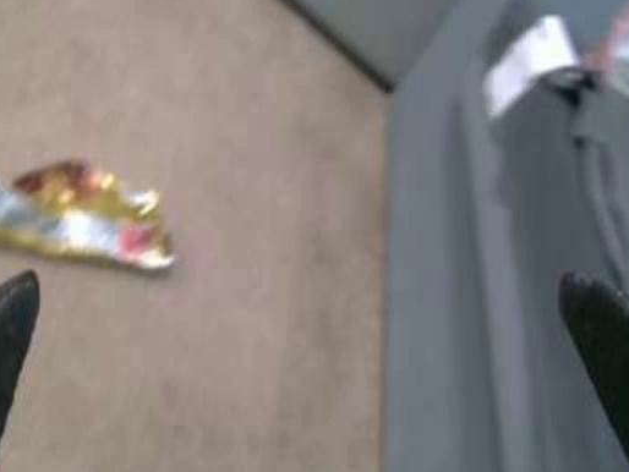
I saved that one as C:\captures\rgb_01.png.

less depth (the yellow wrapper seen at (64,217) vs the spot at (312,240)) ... the yellow wrapper seen at (64,217)
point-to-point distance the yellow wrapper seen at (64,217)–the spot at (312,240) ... 35.5cm
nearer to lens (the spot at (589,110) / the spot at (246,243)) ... the spot at (589,110)
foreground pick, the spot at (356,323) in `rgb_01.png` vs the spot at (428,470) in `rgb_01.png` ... the spot at (428,470) in `rgb_01.png`
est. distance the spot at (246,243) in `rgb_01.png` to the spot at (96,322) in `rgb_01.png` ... 23.0cm
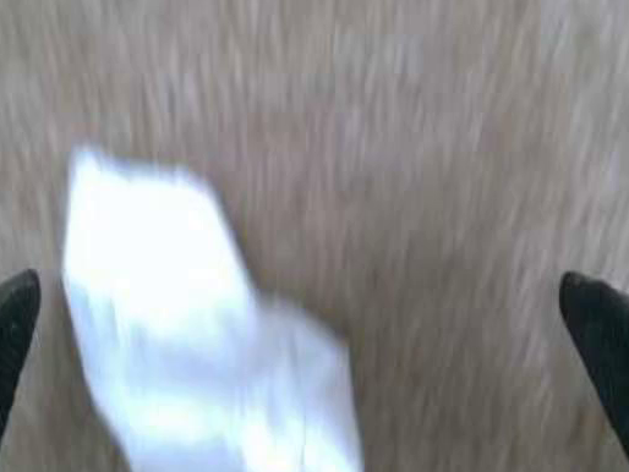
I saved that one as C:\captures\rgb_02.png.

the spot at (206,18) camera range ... 17.7cm
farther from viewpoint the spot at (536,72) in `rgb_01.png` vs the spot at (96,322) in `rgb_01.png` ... the spot at (536,72) in `rgb_01.png`
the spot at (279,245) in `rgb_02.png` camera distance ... 17.9cm
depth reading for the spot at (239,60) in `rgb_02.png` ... 17.8cm
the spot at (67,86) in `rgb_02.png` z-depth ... 17.2cm
